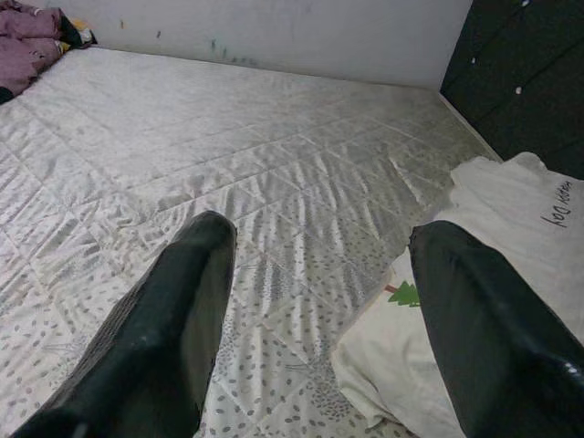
Measured from the camera, the surface at x=158, y=81 is 110.0cm away.
The image puts the surface at x=53, y=124 at a depth of 84.3cm.
As far as I can tell, the surface at x=16, y=33 is 111.8cm from the camera.
The distance from the camera to the surface at x=380, y=128 exceeds that to the surface at x=485, y=281 by 97.6cm.
In this image, the depth of the surface at x=478, y=28 is roughly 113.4cm.
From the lens, the surface at x=374, y=323 is about 43.2cm away.
The segment joining the surface at x=380, y=128 and the surface at x=158, y=81 has a length of 66.3cm.
The real-world distance between the surface at x=485, y=281 and the surface at x=53, y=124 is approximately 98.8cm.
